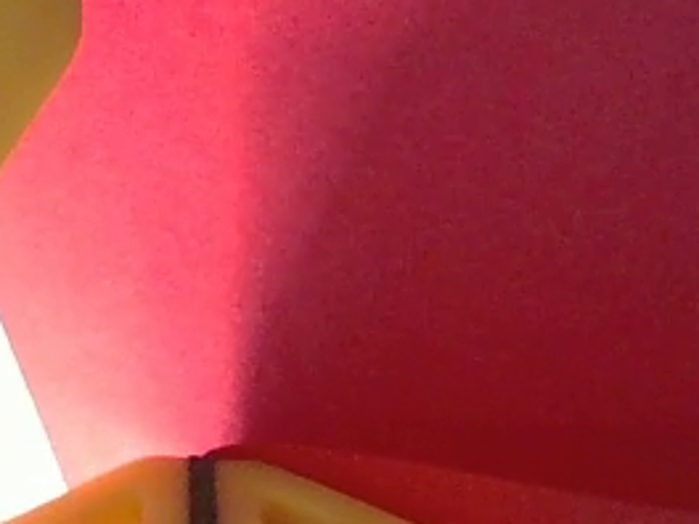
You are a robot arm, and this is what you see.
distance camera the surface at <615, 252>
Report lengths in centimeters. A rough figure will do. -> Its depth is about 8 centimeters.
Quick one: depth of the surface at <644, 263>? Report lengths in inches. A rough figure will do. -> It's about 3 inches away.
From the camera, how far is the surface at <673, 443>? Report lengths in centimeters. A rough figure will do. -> Roughly 8 centimeters.
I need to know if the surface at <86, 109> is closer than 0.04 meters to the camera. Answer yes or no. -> No
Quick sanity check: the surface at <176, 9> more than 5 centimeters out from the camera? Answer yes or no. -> Yes
